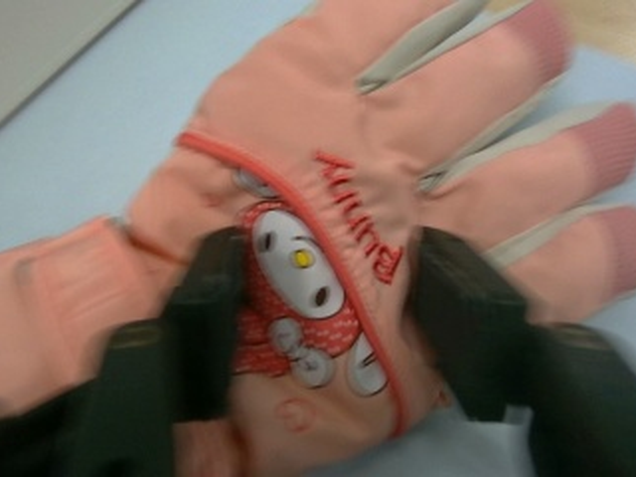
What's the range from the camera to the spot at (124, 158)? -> About 15.8 centimetres
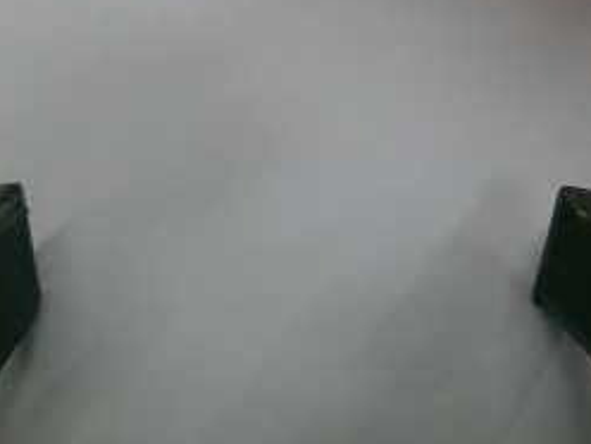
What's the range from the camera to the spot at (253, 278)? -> About 10.0 centimetres
